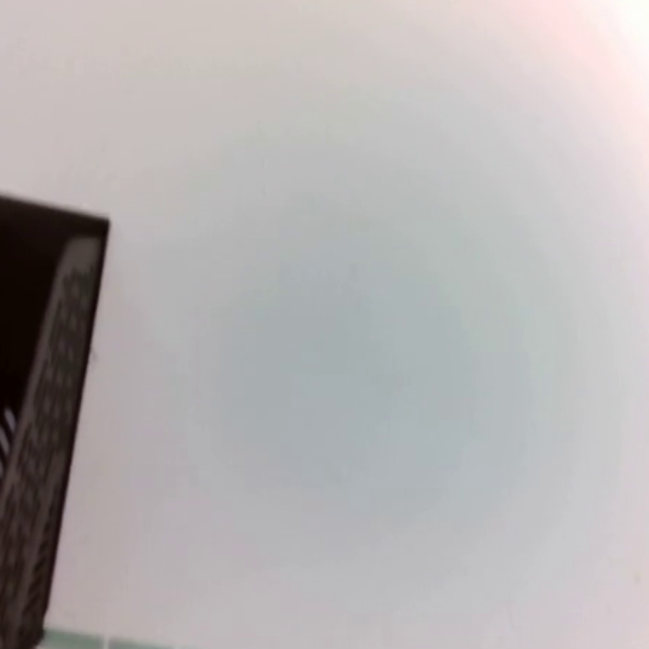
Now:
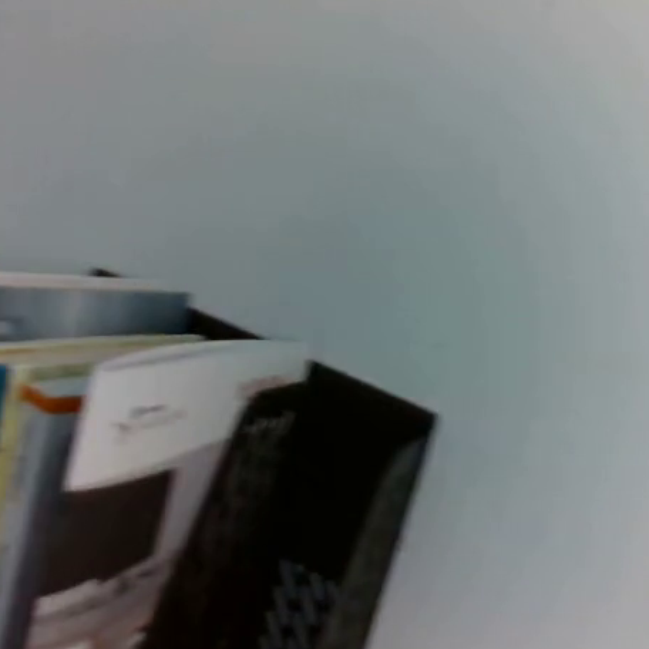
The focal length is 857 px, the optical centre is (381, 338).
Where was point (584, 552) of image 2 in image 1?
[291, 261]
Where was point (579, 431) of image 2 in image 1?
[268, 158]
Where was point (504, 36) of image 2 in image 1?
out of view
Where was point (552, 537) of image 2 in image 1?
[263, 255]
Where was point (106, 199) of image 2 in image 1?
out of view
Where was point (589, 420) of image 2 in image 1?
[274, 146]
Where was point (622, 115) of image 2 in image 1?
out of view
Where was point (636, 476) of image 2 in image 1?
[321, 185]
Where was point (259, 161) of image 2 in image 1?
out of view
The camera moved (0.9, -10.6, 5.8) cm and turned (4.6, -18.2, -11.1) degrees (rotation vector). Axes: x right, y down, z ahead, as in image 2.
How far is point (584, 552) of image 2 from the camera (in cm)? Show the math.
Same point in image 1: (291, 261)
Lens distortion: small
Corrected for the turn = (291, 261) rotated by (-4.6, 18.2, 11.1) degrees = (575, 340)
Parallax in y = 340 - 552 = -212 px
Pixels from centre = 340 - 338 = 2 px
Depth = (focal length · move down - pixels from centre · move ahead) / parallax = (857 · (-10.6) - 2 · 5.8) / (-212) = (-9084.2 - 11.6) / (-212) = -9095.8 / (-212) = 42.9 cm
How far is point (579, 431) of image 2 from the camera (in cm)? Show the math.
Same point in image 1: (268, 158)
Lens distortion: small
Corrected for the turn = (268, 158) rotated by (-4.6, 18.2, 11.1) degrees = (571, 235)
Parallax in y = 235 - 431 = -196 px
Pixels from centre = 235 - 338 = -103 px
Depth = (focal length · move down - pixels from centre · move ahead) / parallax = (857 · (-10.6) - (-103) · 5.8) / (-196) = (-9084.2 - (-597.4)) / (-196) = -8486.8 / (-196) = 43.3 cm
